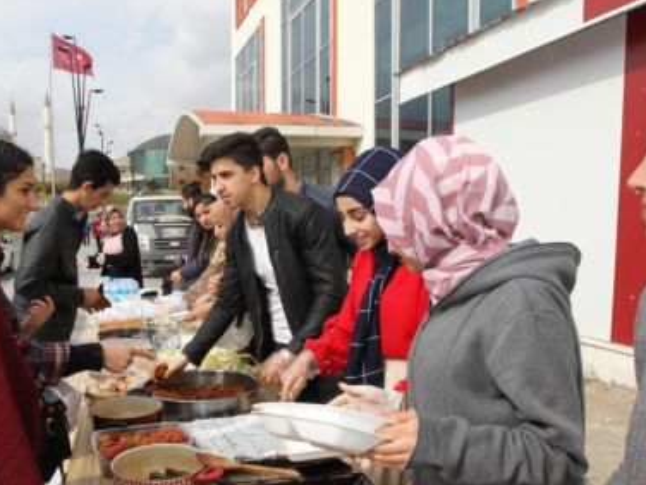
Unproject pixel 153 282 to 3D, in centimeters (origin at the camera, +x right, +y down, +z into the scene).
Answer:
(-359, 85, 1364)

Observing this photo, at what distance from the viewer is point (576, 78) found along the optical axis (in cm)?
576

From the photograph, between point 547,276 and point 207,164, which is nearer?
point 547,276

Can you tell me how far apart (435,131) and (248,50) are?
14926 millimetres

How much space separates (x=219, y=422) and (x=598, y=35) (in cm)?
471

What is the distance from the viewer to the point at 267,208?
124 inches

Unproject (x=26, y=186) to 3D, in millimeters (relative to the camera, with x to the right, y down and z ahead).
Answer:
(-1173, -223, 2520)

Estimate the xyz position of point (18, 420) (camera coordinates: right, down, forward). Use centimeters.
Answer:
(-62, 36, 127)

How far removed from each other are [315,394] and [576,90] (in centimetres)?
402

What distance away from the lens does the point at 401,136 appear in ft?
33.0

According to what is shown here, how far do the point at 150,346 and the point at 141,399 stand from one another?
120 centimetres

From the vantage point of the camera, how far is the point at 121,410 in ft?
7.57

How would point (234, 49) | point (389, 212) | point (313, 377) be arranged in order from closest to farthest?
point (389, 212) → point (313, 377) → point (234, 49)

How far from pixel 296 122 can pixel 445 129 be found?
3.52m

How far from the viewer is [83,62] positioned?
21.0 m

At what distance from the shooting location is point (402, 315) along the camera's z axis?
2.33 m

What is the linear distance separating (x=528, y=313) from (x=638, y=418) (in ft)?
0.96

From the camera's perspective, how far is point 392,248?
1826mm

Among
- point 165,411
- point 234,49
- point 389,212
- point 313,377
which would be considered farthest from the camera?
point 234,49

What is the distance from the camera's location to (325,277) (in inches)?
120

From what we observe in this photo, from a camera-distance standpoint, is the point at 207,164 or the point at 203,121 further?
the point at 203,121

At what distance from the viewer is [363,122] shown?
1141 centimetres

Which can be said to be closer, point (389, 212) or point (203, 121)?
point (389, 212)
